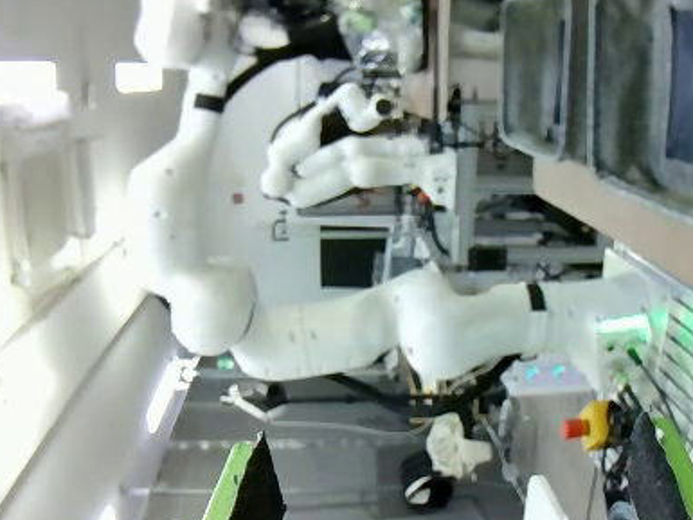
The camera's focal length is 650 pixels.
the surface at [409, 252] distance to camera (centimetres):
311
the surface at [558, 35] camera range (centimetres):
93
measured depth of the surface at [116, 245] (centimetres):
395
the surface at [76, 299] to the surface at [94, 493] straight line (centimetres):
101
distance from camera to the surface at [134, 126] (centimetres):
442
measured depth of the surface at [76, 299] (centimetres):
327
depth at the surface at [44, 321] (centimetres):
285
